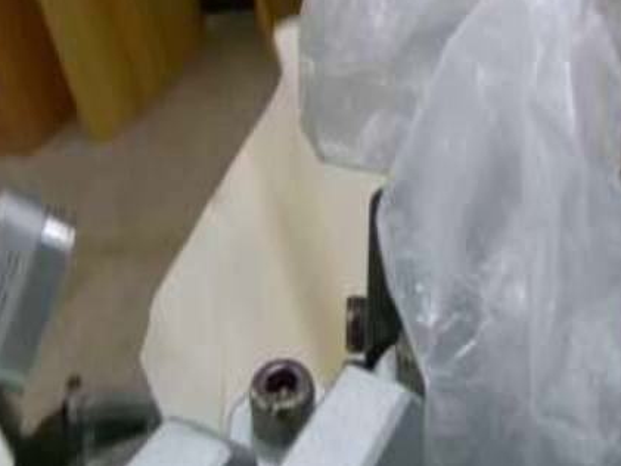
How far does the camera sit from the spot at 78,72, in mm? 1441 millimetres.
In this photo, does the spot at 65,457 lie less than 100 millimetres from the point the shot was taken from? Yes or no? No.
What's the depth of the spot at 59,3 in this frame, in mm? 1379 millimetres.
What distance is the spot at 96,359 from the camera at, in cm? 94.4 centimetres.
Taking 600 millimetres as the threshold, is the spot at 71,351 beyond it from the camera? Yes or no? Yes.
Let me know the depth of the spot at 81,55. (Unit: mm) 1418 millimetres.
